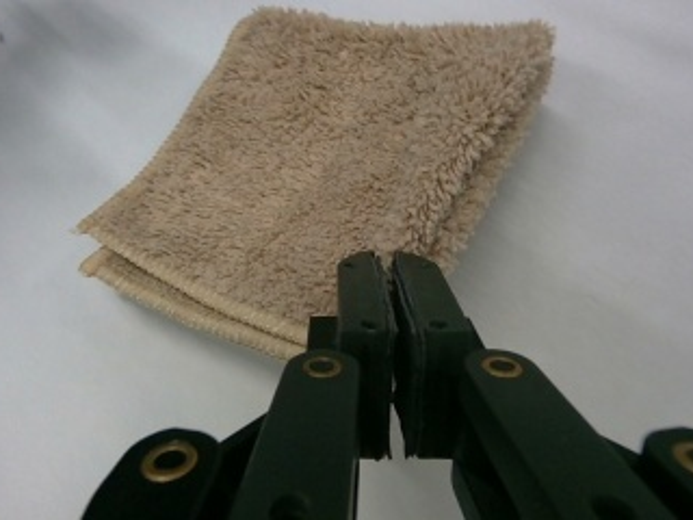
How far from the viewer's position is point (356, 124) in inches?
6.62

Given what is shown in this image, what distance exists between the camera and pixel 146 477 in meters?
0.052

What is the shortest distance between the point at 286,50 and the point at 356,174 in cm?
7.5

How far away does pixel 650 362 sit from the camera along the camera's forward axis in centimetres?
12.9

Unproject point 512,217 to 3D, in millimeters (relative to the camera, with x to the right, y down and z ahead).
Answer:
(54, -14, 154)

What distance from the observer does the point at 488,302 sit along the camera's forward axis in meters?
0.145

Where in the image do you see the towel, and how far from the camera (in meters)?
(319,172), 0.163 meters

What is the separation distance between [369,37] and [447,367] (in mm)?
156

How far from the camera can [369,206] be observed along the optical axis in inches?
5.53

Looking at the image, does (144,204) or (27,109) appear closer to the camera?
(144,204)

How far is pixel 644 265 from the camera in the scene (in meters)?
0.139

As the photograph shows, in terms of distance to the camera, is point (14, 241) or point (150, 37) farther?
point (150, 37)

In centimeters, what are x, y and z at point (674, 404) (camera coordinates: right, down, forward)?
(8.7, 3.8, 12.4)

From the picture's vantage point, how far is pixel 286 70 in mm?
188

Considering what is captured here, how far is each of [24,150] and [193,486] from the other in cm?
23.1

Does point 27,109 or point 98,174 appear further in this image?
point 27,109

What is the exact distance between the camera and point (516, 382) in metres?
0.065

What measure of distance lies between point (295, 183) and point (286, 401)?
0.112m
